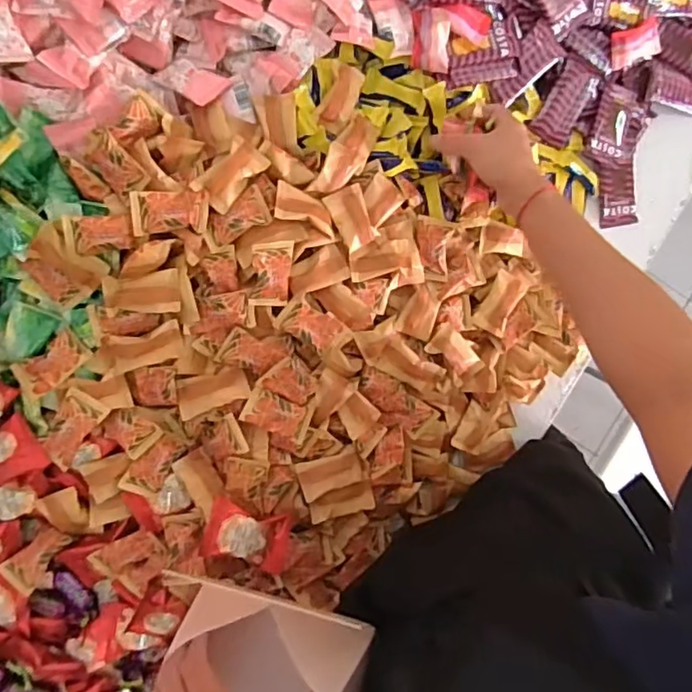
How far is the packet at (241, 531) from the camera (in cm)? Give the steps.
Endpoints: (205, 526), (291, 548)
True size ≈ 8.4 cm
Size in pixels = sqrt((291 - 205)^2 + (548 - 526)^2) = 89 px
Focal length ≈ 590 px
Depth = focal length * true size / size in pixels = 590 * 8.4 / 89 = 55.7 cm
